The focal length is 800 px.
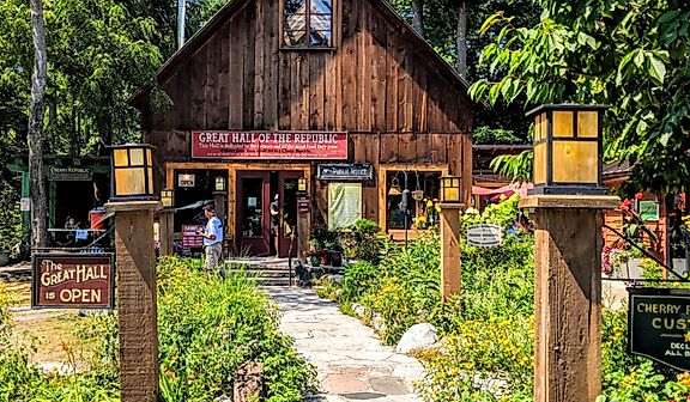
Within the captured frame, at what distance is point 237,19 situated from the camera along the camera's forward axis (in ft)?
63.7

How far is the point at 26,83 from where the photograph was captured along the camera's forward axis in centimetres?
1881

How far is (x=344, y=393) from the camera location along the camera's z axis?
7.47m

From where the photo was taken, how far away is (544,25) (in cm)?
502

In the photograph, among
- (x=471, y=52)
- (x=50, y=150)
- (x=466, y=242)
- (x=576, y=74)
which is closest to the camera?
(x=576, y=74)

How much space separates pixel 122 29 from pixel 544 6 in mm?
14794

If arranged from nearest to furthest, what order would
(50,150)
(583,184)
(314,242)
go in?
(583,184)
(314,242)
(50,150)

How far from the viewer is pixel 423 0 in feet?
108

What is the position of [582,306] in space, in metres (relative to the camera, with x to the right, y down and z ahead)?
(1.22, 0.54, 4.14)

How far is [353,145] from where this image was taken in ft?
64.6

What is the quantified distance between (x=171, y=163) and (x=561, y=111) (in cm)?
1604

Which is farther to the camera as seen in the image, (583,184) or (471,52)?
(471,52)

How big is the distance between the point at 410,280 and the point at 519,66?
6294mm

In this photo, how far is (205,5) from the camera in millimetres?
33584

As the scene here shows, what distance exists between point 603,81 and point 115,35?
1454cm

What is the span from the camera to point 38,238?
54.0 feet

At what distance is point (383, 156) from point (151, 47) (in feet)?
20.0

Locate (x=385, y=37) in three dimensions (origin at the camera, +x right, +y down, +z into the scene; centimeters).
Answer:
(99, -404, 1980)

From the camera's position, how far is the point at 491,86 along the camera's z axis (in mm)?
5806

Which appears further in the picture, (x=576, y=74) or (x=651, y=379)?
(x=576, y=74)

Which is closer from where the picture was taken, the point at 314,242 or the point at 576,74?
the point at 576,74

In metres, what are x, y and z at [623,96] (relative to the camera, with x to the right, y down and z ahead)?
(1.79, -0.67, 5.19)

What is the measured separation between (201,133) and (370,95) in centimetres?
424
